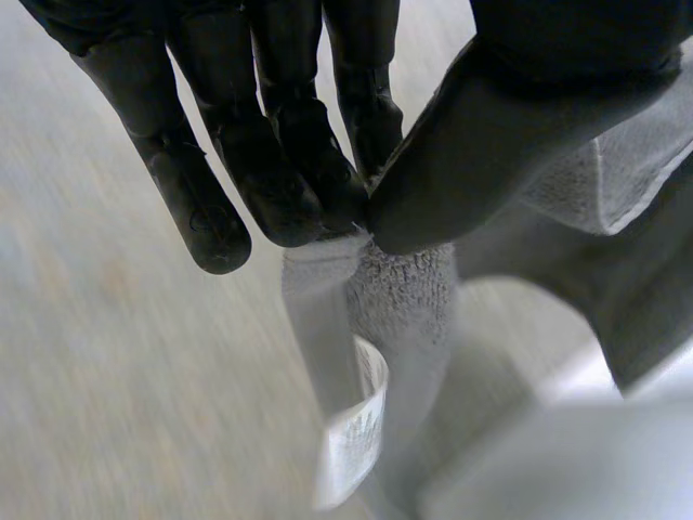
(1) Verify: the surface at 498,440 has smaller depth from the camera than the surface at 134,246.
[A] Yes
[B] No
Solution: [B]
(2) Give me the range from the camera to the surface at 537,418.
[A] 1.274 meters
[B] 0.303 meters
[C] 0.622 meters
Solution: [C]
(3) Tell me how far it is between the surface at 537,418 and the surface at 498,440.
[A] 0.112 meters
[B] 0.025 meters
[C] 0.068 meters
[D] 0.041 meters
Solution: [C]
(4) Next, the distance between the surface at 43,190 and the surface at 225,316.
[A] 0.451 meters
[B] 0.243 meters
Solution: [B]
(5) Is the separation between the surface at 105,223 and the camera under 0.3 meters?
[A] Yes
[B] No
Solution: [B]
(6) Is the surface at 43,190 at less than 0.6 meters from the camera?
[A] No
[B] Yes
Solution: [B]
